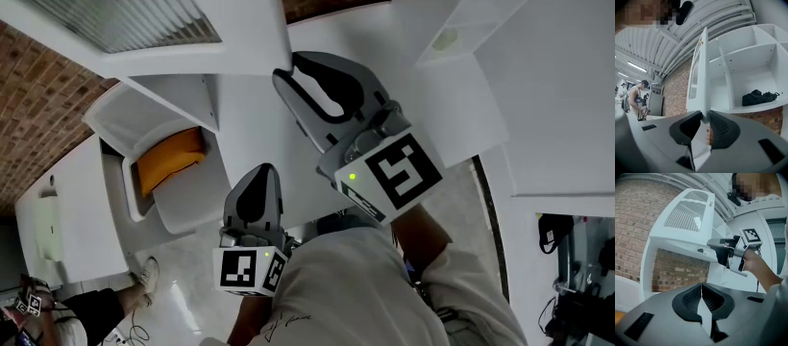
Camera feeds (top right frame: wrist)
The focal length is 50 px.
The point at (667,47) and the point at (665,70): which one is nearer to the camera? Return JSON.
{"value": "point at (667,47)"}
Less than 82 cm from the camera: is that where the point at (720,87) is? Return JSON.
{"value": true}
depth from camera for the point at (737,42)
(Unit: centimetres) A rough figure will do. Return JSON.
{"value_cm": 36}
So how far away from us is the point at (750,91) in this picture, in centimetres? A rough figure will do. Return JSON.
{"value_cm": 30}
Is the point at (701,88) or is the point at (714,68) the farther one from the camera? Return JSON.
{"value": "point at (714,68)"}
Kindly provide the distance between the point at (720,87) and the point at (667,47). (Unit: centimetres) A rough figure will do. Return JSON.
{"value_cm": 205}
